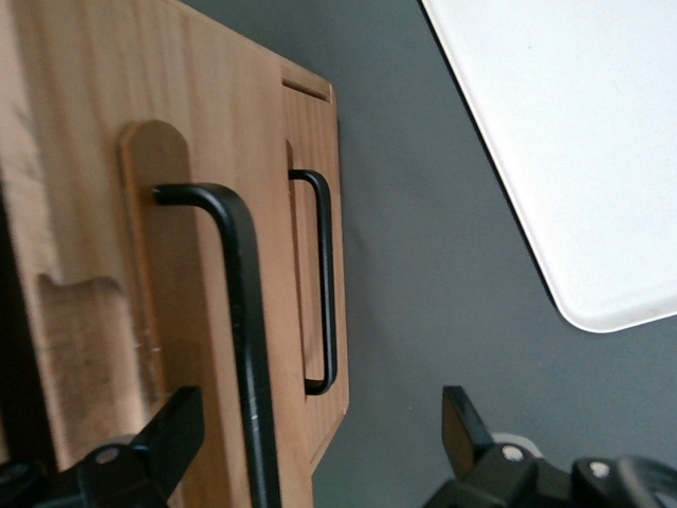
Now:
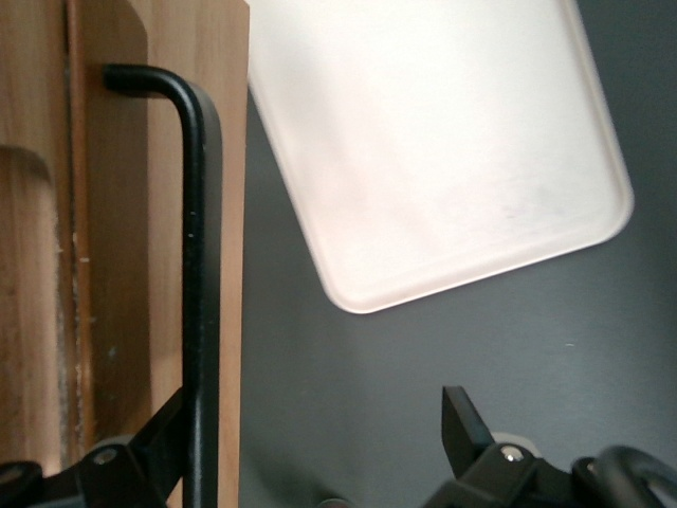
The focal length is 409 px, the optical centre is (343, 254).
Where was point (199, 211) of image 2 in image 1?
moved
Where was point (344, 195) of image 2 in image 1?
[578, 205]
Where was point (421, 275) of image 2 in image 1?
out of view
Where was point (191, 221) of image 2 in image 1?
moved
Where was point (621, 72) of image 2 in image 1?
out of view
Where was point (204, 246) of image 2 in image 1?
moved
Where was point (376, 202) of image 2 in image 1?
[619, 210]
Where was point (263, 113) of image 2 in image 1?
[478, 123]
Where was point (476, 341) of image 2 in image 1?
out of view
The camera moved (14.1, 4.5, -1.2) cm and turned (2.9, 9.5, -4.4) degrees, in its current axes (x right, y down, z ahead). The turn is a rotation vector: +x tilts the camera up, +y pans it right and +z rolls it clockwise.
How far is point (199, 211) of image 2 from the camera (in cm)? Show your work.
Match in image 1: it moved, so can't triangulate
Depth by eye ≈ 12.0 cm
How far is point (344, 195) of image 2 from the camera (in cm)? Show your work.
Match in image 1: (578, 205)
Lens distortion: small
Without the rotation = (578, 205) rotated by (-2.9, -9.5, 4.4) degrees = (496, 243)
Shift in x = 496 - 344 = 152 px
Pixels from centre = 496 - 343 = 153 px
Depth = (focal length × move right - pixels from centre × move ahead) / shift = (409 × 14.1 - 153 × (-1.2)) / 152 = (5766.9 - (-183.6)) / 152 = 5950.5 / 152 = 39.1 cm
